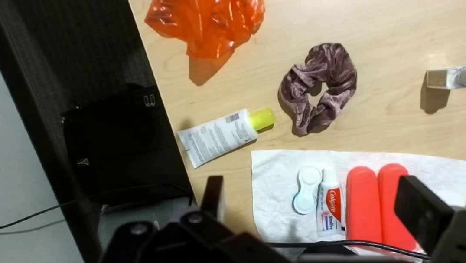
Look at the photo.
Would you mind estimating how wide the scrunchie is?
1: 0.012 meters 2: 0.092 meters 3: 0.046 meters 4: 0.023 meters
2
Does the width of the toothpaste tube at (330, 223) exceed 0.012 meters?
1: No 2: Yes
2
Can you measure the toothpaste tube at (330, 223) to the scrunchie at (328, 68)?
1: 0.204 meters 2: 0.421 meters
1
